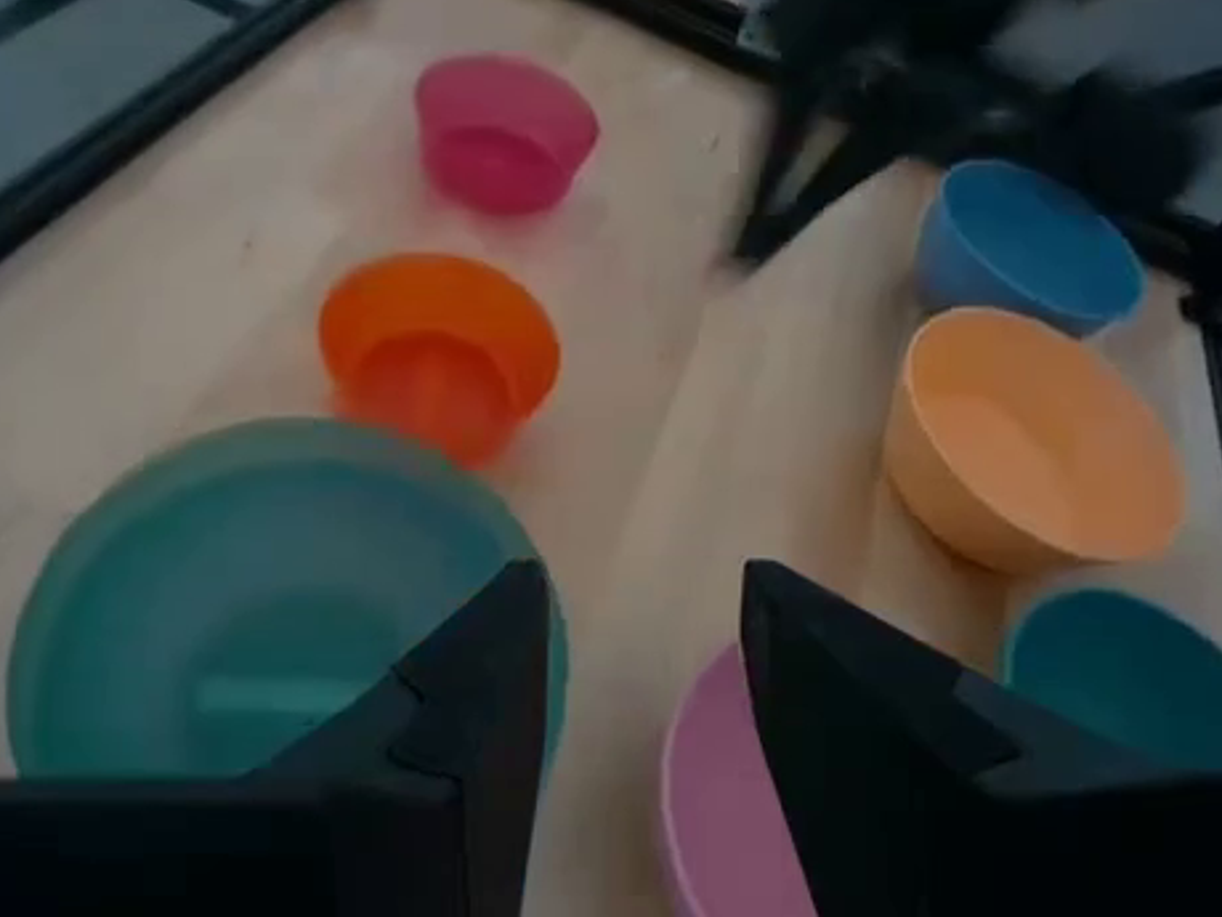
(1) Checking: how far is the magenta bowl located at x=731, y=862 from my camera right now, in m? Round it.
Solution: 0.35 m from the camera.
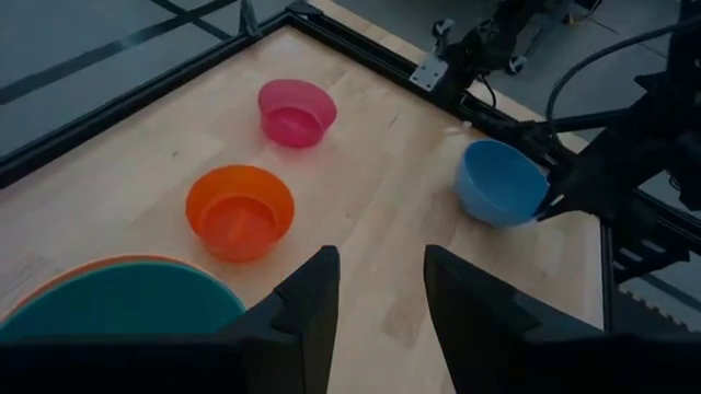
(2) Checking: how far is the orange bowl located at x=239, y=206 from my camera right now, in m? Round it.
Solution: 0.44 m from the camera.
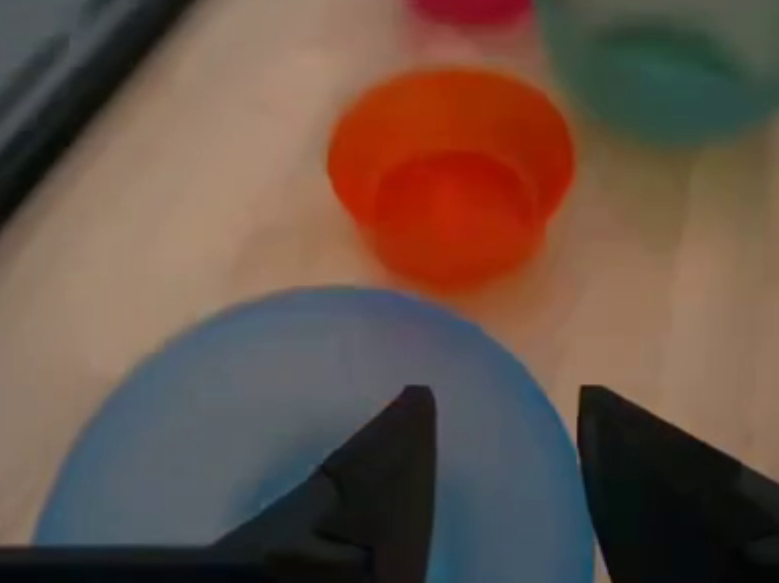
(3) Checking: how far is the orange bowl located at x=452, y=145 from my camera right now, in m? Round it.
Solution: 0.35 m from the camera.
